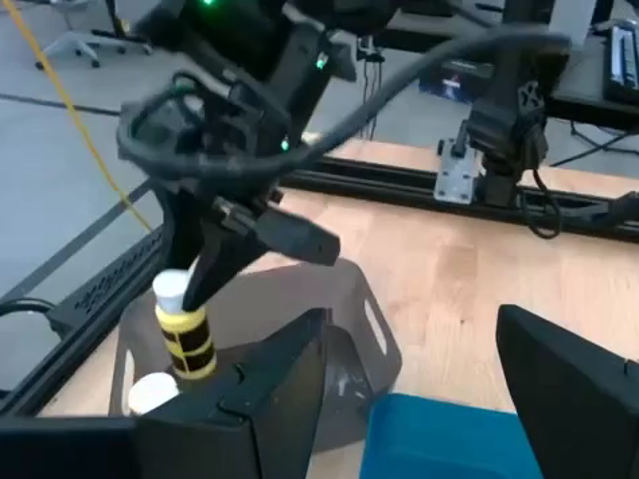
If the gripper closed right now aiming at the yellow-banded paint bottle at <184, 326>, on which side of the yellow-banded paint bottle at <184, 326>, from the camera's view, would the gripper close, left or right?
right
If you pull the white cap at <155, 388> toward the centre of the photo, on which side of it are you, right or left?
right
